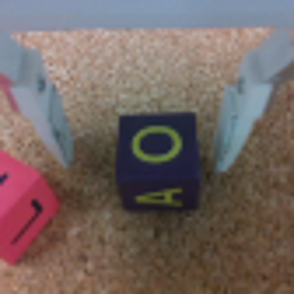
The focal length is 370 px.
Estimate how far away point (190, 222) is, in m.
0.17
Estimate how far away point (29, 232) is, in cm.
16.5
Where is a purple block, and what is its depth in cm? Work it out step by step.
Pixel: (159, 162)
Endpoints: (157, 117), (157, 208)
Span in the image = 208 - 117 = 91 px
True span: about 4.1 cm
Depth = focal length * true span / span in the image = 370 * 4.1 / 91 = 16.7 cm
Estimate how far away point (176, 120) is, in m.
0.16
